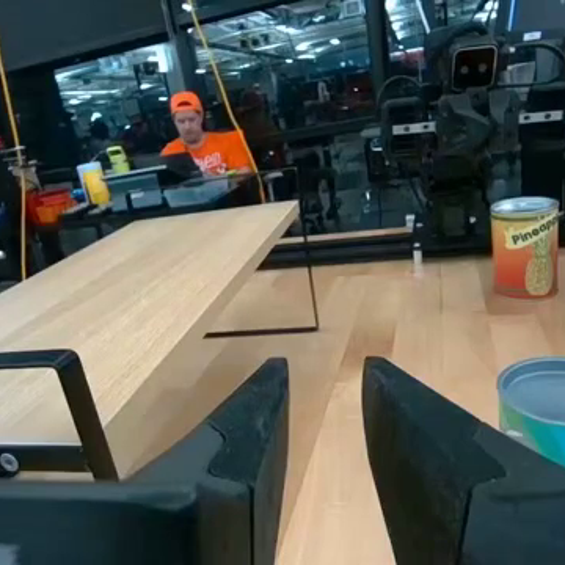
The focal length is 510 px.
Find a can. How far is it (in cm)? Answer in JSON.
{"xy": [524, 217], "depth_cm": 51.7}
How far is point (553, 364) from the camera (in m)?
0.280
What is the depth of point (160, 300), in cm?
31.3
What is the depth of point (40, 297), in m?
0.362
